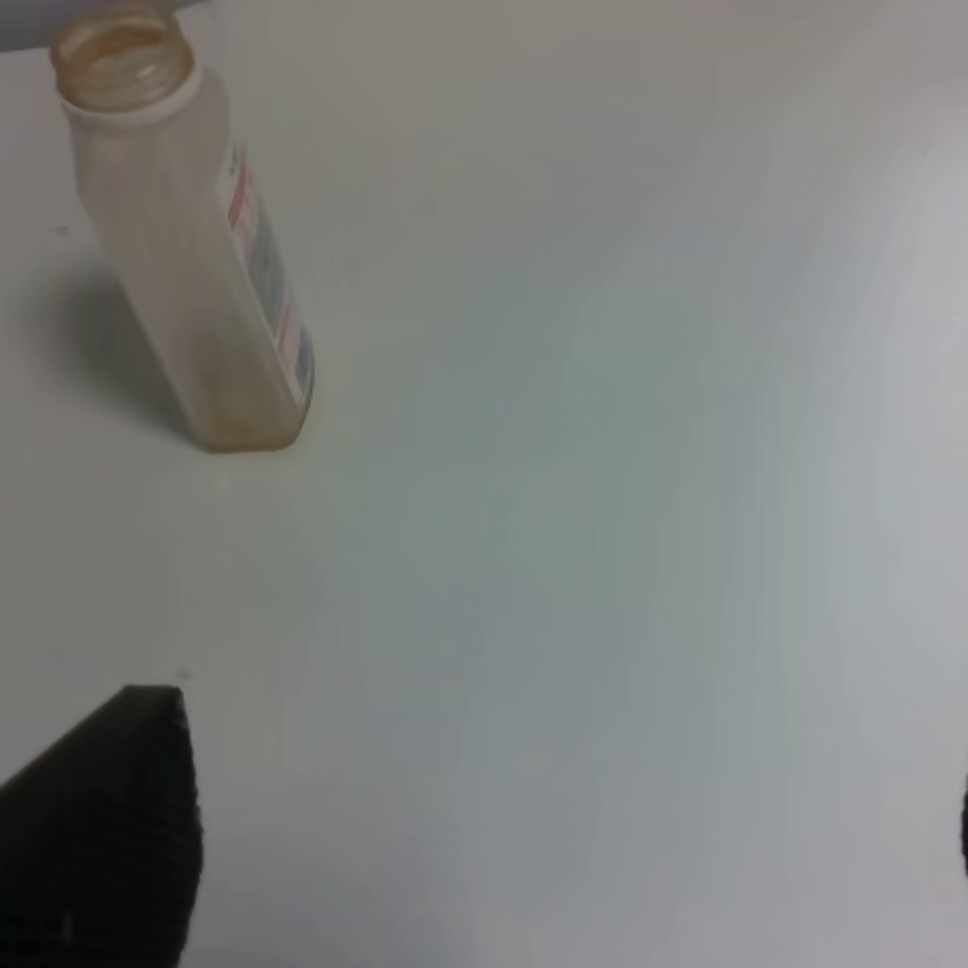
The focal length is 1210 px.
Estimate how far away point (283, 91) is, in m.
0.537
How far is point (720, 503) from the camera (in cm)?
38.9
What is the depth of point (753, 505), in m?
0.389
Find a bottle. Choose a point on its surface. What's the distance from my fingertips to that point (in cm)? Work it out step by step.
Where the fingertips would meet: pixel (593, 803), depth ≈ 12.0 cm
Bottle: pixel (190, 245), depth ≈ 34.0 cm
Forward = object depth − fingertip depth = 34.0 − 12.0 = 22.0 cm
Right of the fingertips ≈ -10.4 cm
Down from the fingertips ≈ -9.9 cm
Straight-line distance = √(forward² + right² + down²) = √(22.0² + (-10.4)² + (-9.9)²) = 26.3 cm
